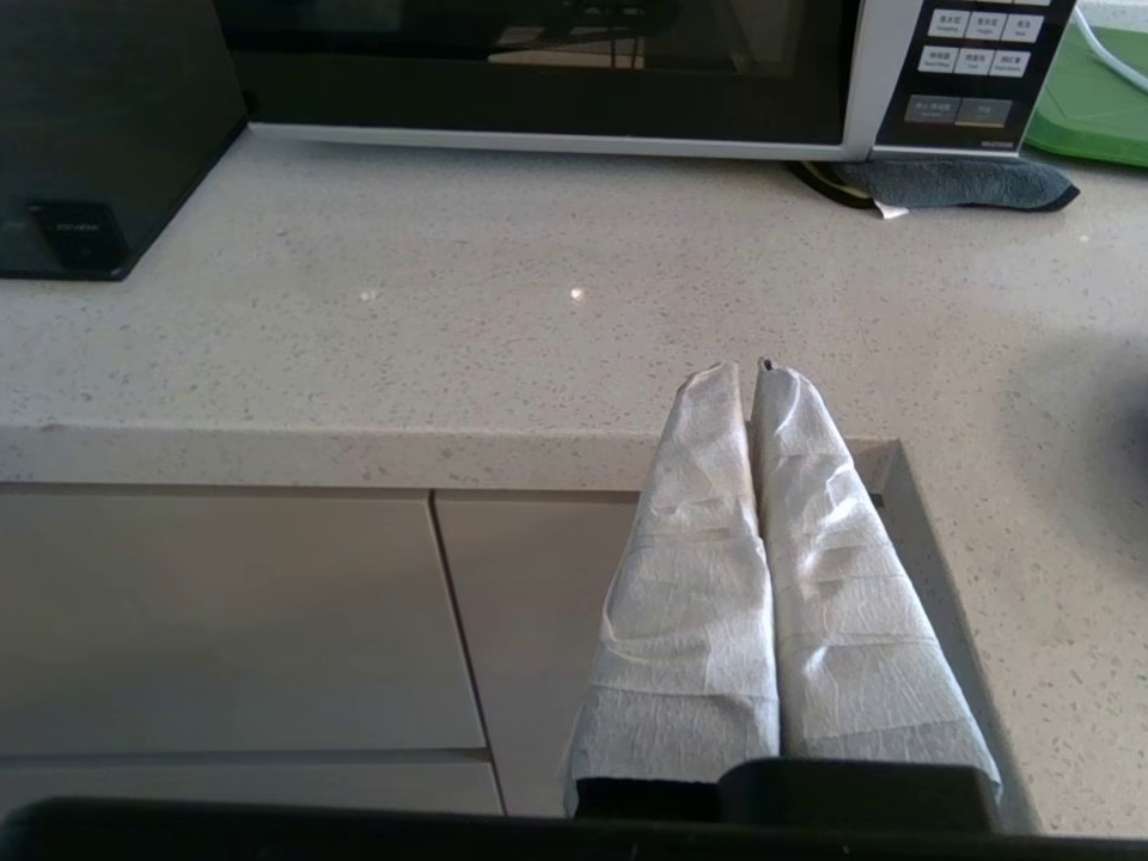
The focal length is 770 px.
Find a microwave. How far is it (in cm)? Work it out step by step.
Pixel: (737, 79)
Edges: (239, 80), (1043, 80)
Span in the image = 1043 - 239 = 804 px
Physical span ~ 47.8 cm
Depth = focal length * physical span / span in the image = 770 * 47.8 / 804 = 45.8 cm
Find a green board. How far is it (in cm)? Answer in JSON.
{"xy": [1098, 121], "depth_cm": 58.0}
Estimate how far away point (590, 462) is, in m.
0.355
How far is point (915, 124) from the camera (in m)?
0.482
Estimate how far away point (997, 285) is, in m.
0.454
